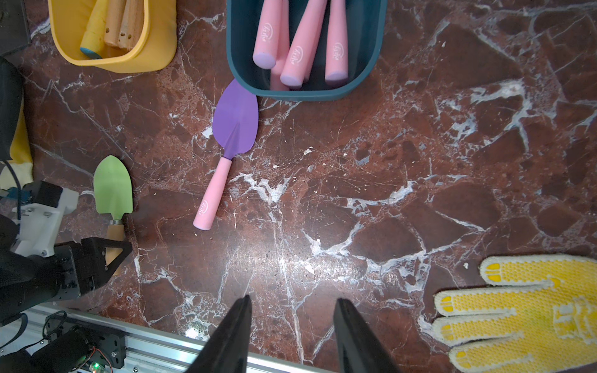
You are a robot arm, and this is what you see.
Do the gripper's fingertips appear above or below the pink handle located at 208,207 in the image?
Below.

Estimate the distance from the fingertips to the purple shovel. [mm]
268 mm.

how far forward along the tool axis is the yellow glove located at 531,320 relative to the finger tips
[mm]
95 mm.

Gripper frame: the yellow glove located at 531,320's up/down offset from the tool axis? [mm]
Down 153 mm.

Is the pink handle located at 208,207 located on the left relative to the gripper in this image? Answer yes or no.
Yes.

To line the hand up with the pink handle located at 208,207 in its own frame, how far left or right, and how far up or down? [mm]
Left 122 mm / down 71 mm.

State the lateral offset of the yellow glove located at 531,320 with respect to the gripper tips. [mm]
Right 281 mm.

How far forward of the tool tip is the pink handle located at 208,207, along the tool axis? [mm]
193 mm.

